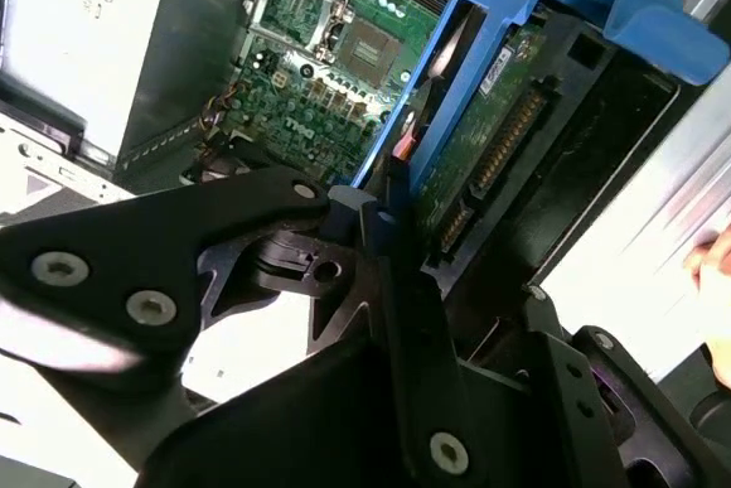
Input: Let's figure out how wide the processor chip seen at (368,51) is. In m, please.
Output: 0.043 meters
Input: How far away does the processor chip seen at (368,51) sit from the point where this was shot? In m, please.
Output: 0.391 meters
